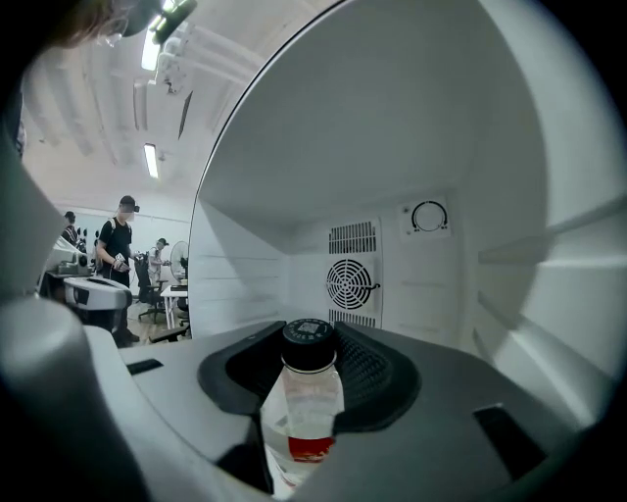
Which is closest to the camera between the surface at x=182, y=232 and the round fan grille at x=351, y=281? the round fan grille at x=351, y=281
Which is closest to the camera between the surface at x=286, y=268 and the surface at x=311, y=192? the surface at x=311, y=192
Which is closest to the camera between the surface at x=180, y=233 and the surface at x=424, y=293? the surface at x=424, y=293
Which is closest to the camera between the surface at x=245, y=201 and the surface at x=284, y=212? the surface at x=245, y=201
